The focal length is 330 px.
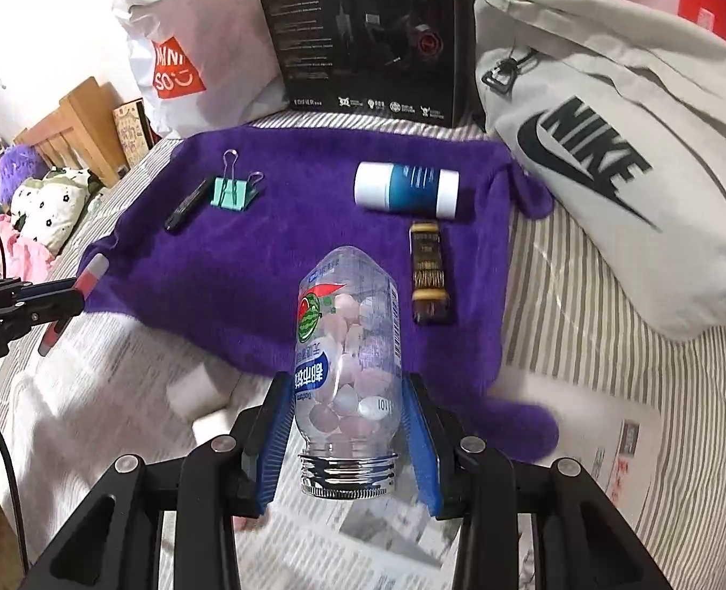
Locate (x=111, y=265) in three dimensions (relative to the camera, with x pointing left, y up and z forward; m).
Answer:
(0.233, 0.028, 0.241)

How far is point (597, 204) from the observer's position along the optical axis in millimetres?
189

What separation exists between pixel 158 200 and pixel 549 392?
378 millimetres

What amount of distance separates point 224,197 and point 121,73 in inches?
27.37

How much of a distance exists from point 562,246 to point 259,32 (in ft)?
1.295

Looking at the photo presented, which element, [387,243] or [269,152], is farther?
[269,152]

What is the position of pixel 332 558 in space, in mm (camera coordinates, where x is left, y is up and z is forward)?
(15, -142, 136)

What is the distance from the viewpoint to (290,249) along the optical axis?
0.246 m

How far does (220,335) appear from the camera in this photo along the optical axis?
0.574 ft

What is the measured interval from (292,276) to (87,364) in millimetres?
211

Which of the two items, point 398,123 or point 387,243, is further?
point 398,123

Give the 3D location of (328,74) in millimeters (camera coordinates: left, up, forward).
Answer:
(37, 254, 317)

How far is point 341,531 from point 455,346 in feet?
0.410

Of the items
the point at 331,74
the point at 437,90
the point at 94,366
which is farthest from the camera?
the point at 331,74

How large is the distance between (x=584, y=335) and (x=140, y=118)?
910 millimetres

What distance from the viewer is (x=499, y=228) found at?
0.197m

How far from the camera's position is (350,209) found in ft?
0.853

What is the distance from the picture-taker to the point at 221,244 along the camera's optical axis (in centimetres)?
25.9

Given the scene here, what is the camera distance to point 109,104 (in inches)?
22.68

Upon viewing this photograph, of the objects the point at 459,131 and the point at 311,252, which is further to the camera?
the point at 459,131

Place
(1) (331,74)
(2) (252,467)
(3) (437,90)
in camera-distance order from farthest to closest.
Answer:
1. (1) (331,74)
2. (3) (437,90)
3. (2) (252,467)

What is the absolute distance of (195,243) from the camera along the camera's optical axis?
10.42 inches

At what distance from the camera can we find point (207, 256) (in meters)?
0.255
